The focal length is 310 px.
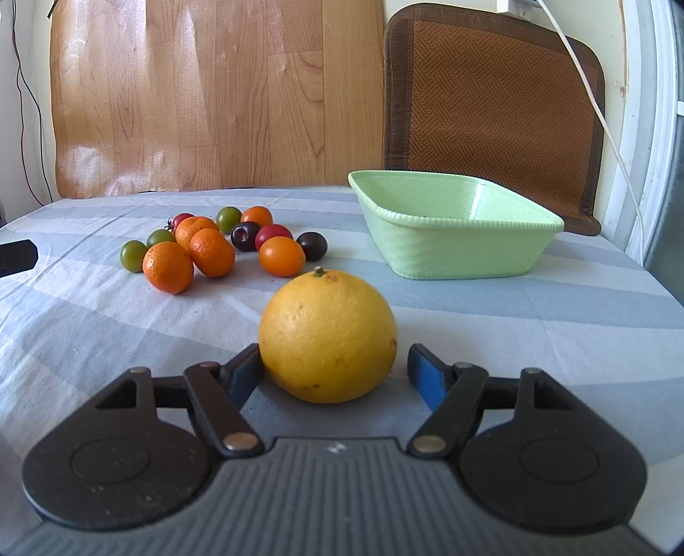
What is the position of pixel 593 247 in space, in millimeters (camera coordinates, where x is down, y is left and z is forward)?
(-36, -343, 318)

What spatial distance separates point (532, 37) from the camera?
0.984 feet

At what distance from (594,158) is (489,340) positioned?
18.41 inches

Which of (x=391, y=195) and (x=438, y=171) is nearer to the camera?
(x=391, y=195)

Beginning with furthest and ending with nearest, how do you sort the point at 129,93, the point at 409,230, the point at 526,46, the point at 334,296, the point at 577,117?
the point at 129,93 → the point at 577,117 → the point at 526,46 → the point at 409,230 → the point at 334,296

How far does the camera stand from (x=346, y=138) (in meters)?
0.459

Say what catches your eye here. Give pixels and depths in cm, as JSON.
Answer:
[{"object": "brown woven mat", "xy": [496, 107], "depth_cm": 37.9}, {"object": "green basket", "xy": [453, 252], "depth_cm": 21.7}, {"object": "large yellow orange", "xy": [327, 336], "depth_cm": 10.7}, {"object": "striped tablecloth", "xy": [535, 325], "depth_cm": 18.6}]

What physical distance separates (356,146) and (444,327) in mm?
360

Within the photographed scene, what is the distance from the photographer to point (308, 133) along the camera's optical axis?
46.5 centimetres

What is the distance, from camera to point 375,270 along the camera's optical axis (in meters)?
0.249

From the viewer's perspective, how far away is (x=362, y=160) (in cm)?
47.3

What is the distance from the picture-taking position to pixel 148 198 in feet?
1.566

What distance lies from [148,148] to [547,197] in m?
0.721

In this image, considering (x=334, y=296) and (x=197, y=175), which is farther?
(x=197, y=175)

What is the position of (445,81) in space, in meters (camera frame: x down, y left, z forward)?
(-0.275, -0.158, 0.374)

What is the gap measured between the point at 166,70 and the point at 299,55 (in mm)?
250

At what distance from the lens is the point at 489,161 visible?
42.4 cm

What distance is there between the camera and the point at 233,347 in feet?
0.570
